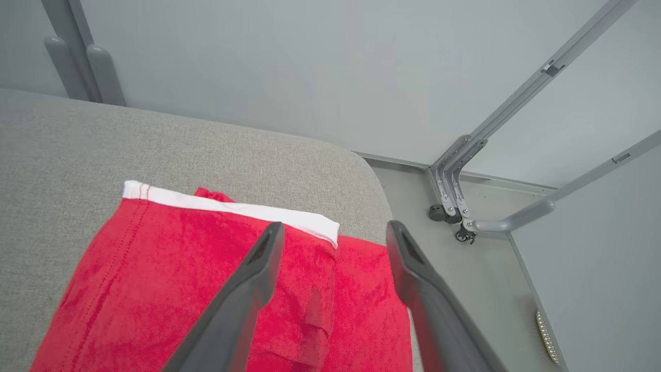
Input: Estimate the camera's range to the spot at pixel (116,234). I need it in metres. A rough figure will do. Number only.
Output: 0.19
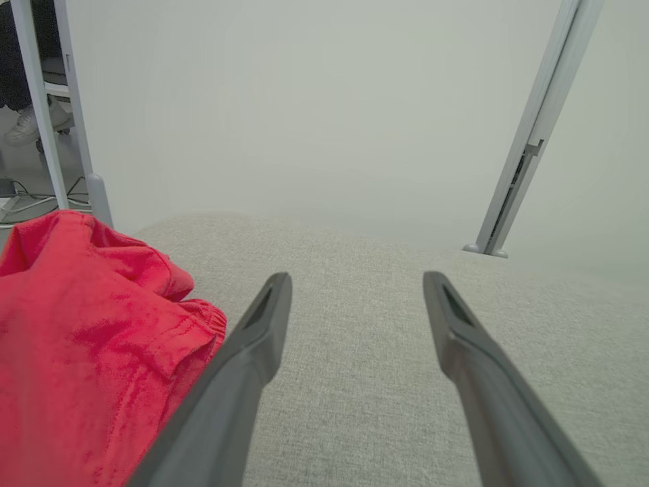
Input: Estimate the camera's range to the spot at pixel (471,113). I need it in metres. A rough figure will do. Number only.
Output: 0.64
